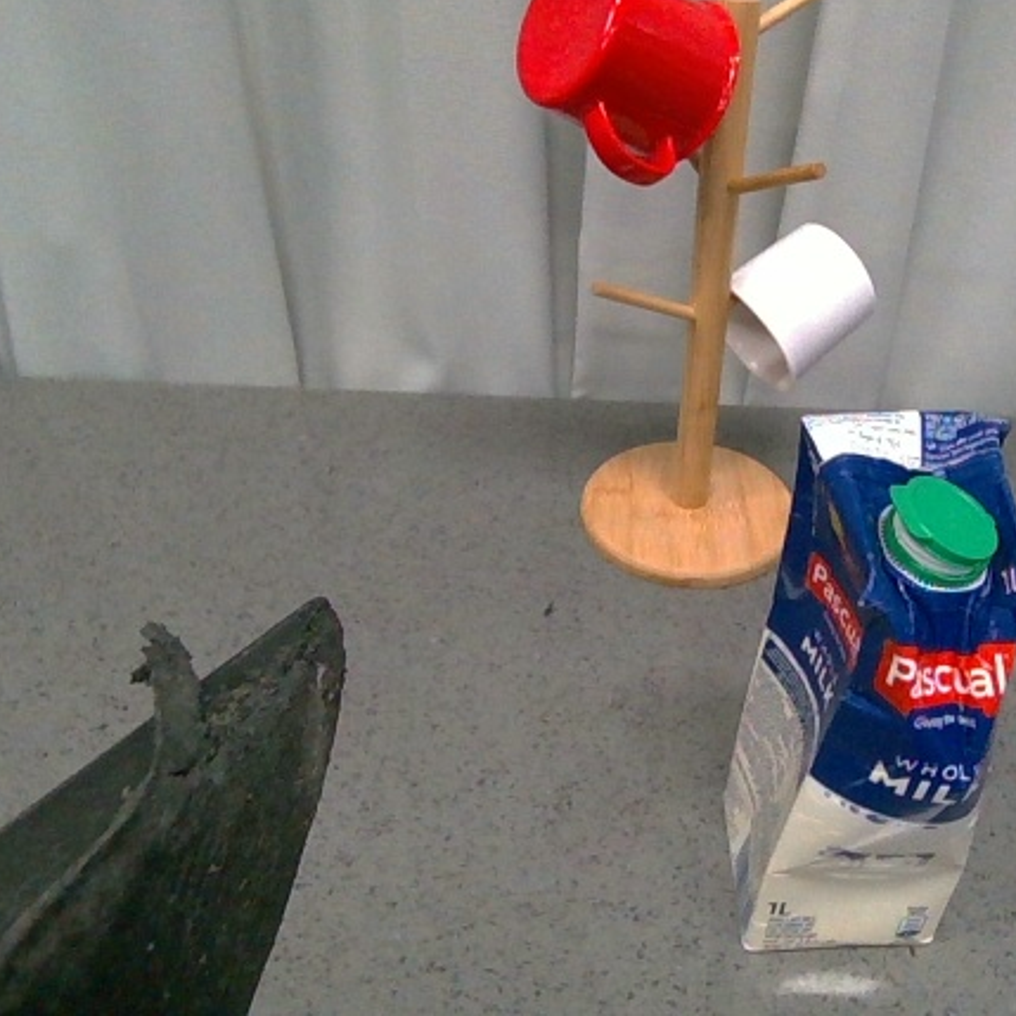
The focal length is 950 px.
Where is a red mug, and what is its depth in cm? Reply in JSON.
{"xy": [626, 55], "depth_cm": 37.2}
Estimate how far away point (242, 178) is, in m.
0.608
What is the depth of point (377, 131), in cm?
59.7
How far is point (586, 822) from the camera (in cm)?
40.1
